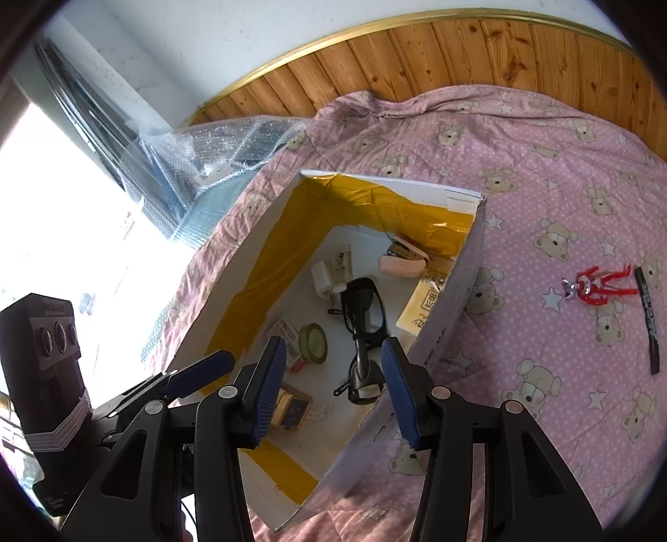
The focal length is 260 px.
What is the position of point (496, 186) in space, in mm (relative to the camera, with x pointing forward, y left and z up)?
(301, -242, 130)

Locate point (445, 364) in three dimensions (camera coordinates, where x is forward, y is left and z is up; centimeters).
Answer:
(23.5, -11.9, -9.1)

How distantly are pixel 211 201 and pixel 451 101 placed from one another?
72.6cm

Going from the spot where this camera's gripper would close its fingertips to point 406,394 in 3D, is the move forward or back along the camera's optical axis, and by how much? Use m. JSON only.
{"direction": "back", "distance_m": 0.049}

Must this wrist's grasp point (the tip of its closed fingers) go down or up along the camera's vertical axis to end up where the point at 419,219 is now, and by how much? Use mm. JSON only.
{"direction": "up", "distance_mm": 97}

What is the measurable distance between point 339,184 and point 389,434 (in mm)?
267

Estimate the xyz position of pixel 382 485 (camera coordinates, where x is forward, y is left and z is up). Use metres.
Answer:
(0.195, -0.054, -0.216)

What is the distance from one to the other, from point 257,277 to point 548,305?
34.9 centimetres

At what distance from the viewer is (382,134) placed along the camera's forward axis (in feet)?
1.531

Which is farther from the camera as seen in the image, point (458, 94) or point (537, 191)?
point (458, 94)

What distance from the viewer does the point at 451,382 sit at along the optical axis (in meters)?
0.224

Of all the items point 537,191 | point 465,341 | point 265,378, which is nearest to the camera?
point 265,378

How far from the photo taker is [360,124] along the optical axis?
0.499 m

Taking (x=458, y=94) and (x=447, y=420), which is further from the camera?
(x=458, y=94)

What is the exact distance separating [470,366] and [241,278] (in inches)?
10.89

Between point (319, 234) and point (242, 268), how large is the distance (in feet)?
0.426

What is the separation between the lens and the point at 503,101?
1.026 ft

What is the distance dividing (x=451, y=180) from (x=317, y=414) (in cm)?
37.5

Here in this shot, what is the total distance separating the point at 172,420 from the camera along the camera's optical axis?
0.207ft

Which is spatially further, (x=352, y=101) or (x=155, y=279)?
(x=155, y=279)

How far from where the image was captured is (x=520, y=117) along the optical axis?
0.995ft

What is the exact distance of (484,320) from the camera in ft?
0.777

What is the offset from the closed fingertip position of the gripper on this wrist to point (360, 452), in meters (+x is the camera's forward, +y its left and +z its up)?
(0.023, -0.020, -0.090)

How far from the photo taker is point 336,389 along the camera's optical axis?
0.276 meters

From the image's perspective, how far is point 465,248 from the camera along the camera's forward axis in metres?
0.163

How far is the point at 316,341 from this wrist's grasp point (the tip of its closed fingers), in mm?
165

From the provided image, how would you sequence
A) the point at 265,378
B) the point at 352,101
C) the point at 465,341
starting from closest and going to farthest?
1. the point at 265,378
2. the point at 465,341
3. the point at 352,101
